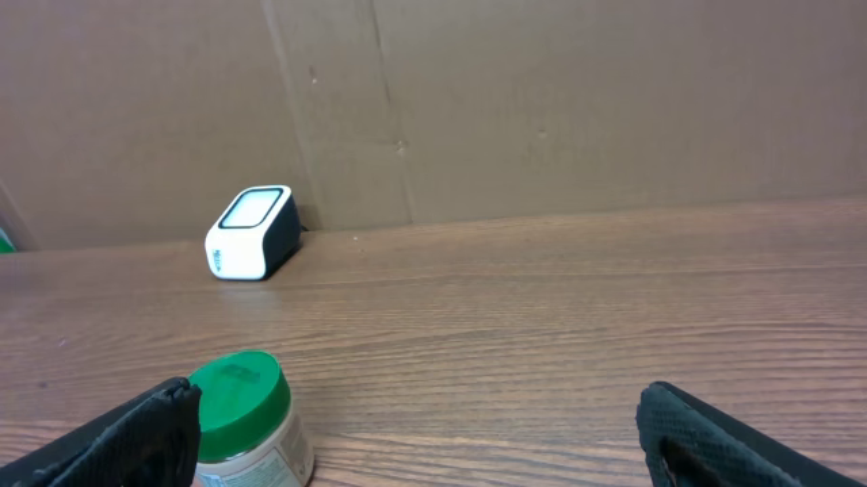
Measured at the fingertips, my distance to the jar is 19.6 centimeters.
